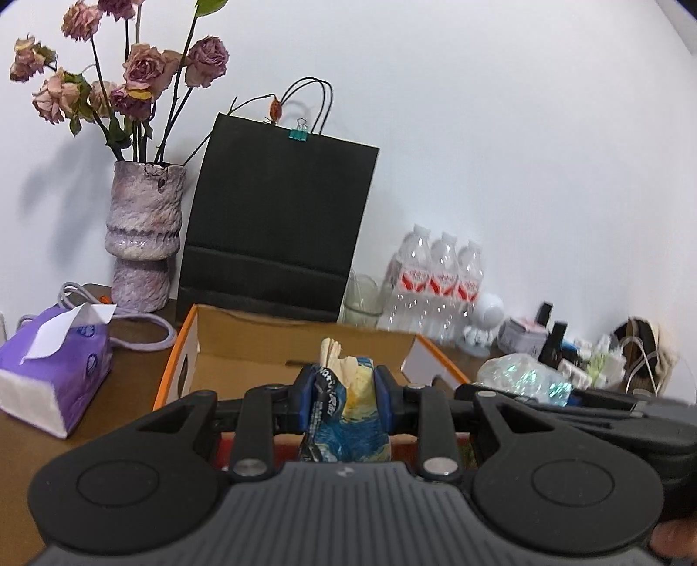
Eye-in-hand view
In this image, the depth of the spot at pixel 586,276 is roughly 74.8cm.
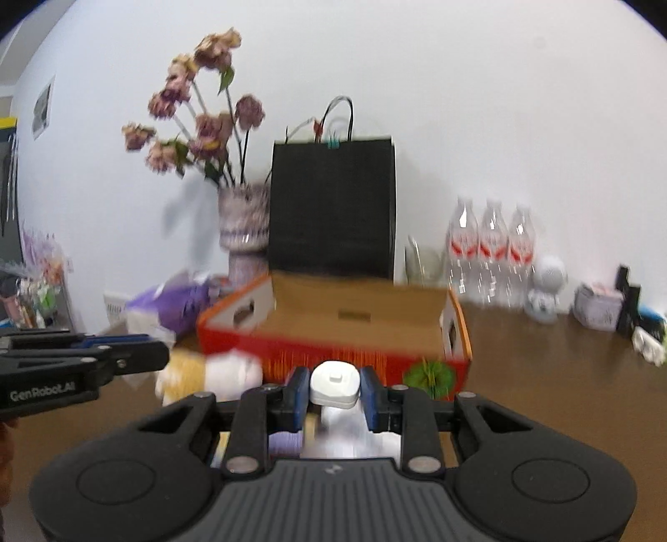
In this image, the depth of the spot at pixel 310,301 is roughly 56.1cm.
